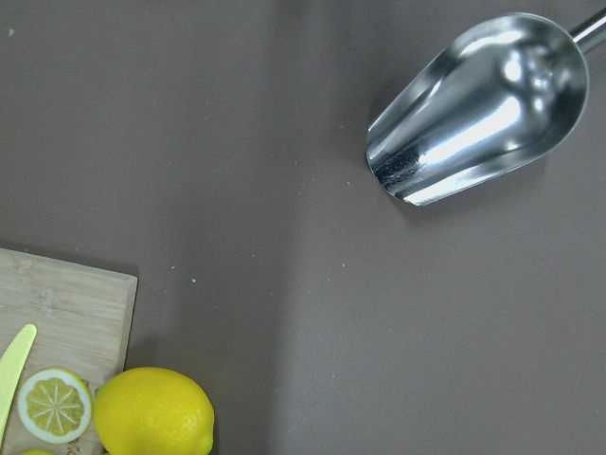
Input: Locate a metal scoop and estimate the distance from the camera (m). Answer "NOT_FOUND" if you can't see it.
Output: (473, 108), 0.30 m
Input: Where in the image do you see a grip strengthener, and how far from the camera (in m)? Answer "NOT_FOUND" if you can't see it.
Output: NOT_FOUND
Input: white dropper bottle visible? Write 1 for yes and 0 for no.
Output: 0
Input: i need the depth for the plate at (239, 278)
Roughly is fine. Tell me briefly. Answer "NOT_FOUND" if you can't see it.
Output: NOT_FOUND
